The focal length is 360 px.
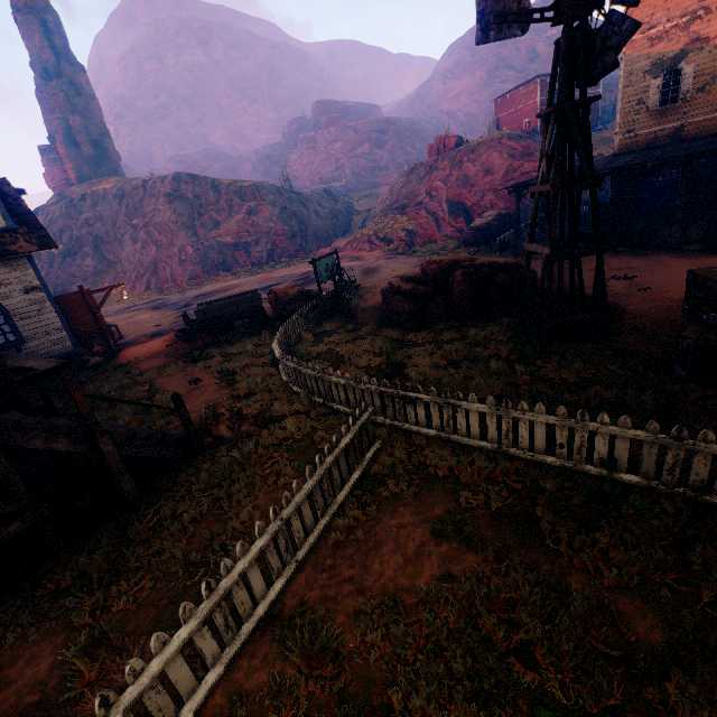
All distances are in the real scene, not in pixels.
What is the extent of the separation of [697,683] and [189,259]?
150 feet

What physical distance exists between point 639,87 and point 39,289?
28238 millimetres

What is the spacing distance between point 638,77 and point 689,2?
2679 millimetres

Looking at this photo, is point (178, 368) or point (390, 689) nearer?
point (390, 689)

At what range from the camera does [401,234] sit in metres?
33.4

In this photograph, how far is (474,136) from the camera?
7181 cm

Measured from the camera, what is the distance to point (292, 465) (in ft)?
22.1

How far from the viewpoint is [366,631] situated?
12.5 ft

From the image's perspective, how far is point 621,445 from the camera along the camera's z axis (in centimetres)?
479

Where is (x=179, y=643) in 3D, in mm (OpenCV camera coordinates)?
(-1599, 2551, 3207)

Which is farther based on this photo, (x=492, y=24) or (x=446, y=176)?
(x=446, y=176)

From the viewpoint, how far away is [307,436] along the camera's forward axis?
758 cm

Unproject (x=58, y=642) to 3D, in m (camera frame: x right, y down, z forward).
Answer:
(-3.63, 3.44, 4.34)

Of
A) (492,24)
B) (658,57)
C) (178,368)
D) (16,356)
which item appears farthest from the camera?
(658,57)

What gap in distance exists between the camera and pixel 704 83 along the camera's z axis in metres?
16.0

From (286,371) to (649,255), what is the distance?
16110 mm

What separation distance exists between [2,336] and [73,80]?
65.8 m

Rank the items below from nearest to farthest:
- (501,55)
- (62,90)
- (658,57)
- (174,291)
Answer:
(658,57) < (174,291) < (62,90) < (501,55)

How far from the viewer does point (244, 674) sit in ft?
12.0

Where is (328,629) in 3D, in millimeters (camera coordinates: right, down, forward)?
(-323, 2947, 3904)

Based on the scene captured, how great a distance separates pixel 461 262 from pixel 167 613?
1167cm

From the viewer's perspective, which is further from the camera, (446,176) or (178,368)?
(446,176)

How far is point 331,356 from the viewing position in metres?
11.4
